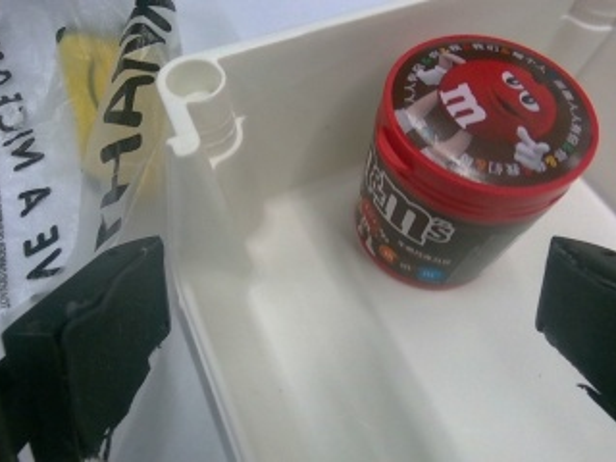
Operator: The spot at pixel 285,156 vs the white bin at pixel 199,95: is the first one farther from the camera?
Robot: yes
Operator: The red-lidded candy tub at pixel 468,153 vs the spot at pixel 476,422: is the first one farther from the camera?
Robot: no
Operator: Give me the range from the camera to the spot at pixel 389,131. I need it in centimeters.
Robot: 12.2
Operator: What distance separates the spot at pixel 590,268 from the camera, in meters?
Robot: 0.078
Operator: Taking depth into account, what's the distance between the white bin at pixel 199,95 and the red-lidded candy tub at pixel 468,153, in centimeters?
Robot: 7.7
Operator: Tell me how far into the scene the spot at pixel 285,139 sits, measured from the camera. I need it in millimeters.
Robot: 161
